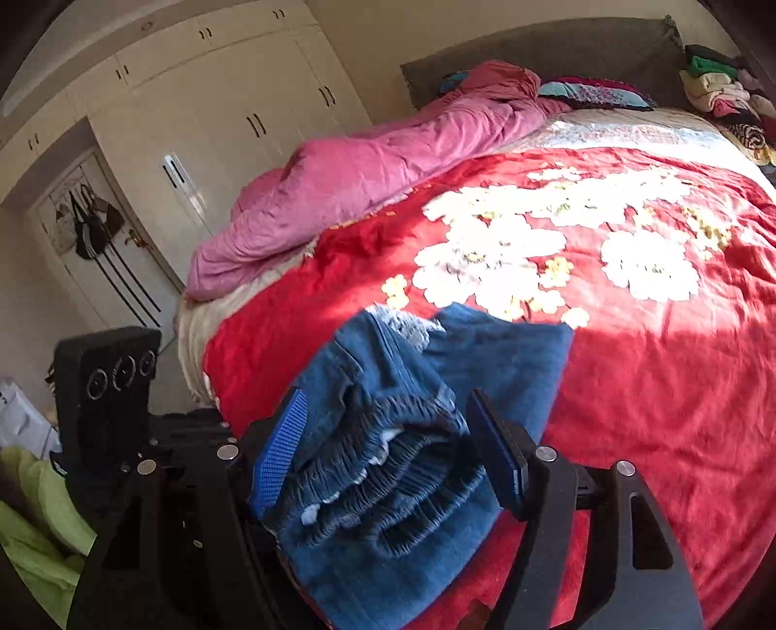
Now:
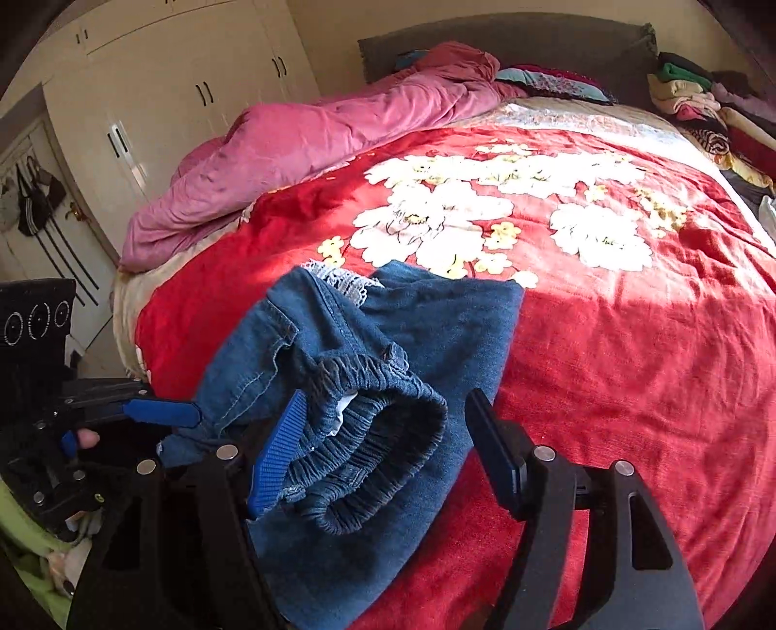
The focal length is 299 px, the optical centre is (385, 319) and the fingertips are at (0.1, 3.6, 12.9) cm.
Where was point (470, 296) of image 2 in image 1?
[524, 339]
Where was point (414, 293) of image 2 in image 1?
[473, 336]
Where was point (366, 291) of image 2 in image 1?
[429, 335]
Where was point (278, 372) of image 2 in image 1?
[345, 410]
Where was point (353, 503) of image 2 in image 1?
[403, 529]
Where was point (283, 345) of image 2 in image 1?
[349, 384]
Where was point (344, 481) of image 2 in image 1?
[395, 509]
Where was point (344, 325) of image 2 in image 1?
[402, 366]
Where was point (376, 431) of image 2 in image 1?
[428, 464]
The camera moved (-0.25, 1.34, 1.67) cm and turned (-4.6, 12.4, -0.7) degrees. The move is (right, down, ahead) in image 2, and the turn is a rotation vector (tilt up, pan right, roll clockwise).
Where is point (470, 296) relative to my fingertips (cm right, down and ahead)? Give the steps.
Match in image 1: (524, 339)
Lens distortion: too large to triangulate
Estimated depth ~ 16.7 cm
Right of the camera ~ 4.9 cm
Down from the camera ~ -1.3 cm
Offset = (right, down, depth) - fingertips = (4.9, -1.3, 16.7) - (0.1, 3.6, 12.9) = (4.8, -4.9, 3.8) cm
Between the fingers? no
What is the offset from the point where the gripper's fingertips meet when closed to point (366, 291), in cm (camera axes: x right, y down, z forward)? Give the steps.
Match in image 1: (429, 335)
Lens distortion: small
With the camera's turn undone = (429, 335) rotated by (4.6, -12.4, 0.7) degrees = (364, 311)
Parallax in y = 311 - 291 = 20 px
Pixels from centre = 311 - 319 = -8 px
Depth = (focal length * move down - pixels from centre * move ahead) / parallax = (299 * 1.34 - (-8) * 1.67) / 20 = (400.66 - (-13.36)) / 20 = 414.02 / 20 = 20.7 cm
Right of the camera = (x - centre x) * depth / focal length = (366 - 385) * 20.7 / 299 = -1.3 cm
Down from the camera = (y - centre y) * depth / focal length = (291 - 319) * 20.7 / 299 = -1.9 cm
Offset = (right, down, depth) - fingertips = (-1.3, -1.9, 20.7) - (0.1, 3.6, 12.9) = (-1.4, -5.5, 7.8) cm
Between the fingers? no
